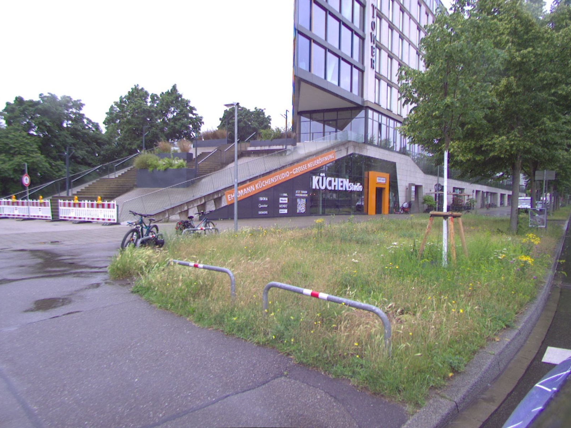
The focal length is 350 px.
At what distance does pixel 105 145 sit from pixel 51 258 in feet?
134

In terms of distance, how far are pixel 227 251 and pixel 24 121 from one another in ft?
124

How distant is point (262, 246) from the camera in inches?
324

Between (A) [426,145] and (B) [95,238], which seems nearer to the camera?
(B) [95,238]

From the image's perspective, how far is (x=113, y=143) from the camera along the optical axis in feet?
146

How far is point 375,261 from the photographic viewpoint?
6658mm

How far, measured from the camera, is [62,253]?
8.14m

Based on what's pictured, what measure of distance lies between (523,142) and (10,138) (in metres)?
42.6

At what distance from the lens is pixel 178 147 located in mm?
28906

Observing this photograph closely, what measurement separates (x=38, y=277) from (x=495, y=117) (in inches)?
624

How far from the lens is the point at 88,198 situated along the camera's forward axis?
20066 mm

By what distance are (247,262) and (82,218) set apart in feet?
47.0

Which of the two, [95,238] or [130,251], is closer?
[130,251]

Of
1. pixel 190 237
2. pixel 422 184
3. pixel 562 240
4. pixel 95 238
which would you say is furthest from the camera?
pixel 422 184

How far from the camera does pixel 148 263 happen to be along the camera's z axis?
21.6ft

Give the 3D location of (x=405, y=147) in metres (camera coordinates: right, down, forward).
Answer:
(13.73, -7.40, 41.80)

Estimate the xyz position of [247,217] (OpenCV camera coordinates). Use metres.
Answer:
(-2.46, 0.20, 22.39)

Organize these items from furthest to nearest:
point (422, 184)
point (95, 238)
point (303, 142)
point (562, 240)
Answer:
point (422, 184)
point (303, 142)
point (562, 240)
point (95, 238)

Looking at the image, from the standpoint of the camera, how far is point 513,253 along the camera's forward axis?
21.8 ft

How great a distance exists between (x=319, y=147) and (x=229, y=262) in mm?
24119

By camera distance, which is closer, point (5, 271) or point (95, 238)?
point (5, 271)

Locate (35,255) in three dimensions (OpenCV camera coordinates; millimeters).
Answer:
(-5823, 925, 7891)

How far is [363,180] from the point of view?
109 feet
